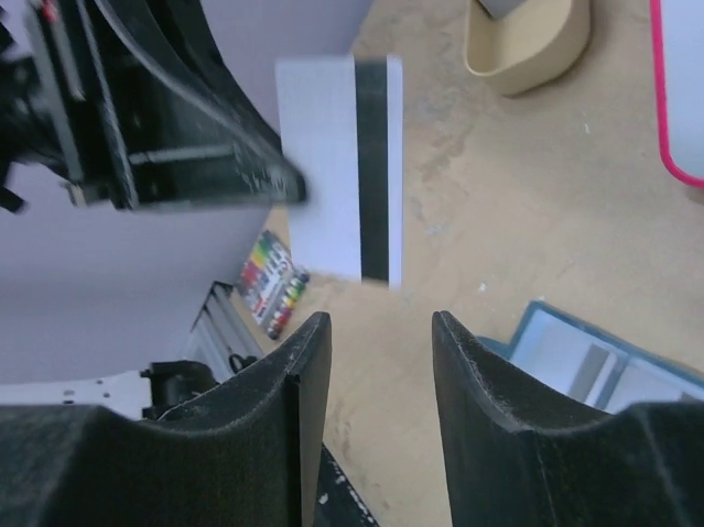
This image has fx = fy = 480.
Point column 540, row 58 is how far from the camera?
37.7 cm

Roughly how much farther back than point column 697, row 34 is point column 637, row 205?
7.0 cm

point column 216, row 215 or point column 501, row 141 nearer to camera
point column 501, row 141

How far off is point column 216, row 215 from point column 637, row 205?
58.4 cm

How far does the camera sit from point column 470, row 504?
8.0 cm

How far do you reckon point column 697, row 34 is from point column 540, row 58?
14.1 cm

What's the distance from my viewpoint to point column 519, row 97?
42.3 cm

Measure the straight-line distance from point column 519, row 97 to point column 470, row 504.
41.5 cm

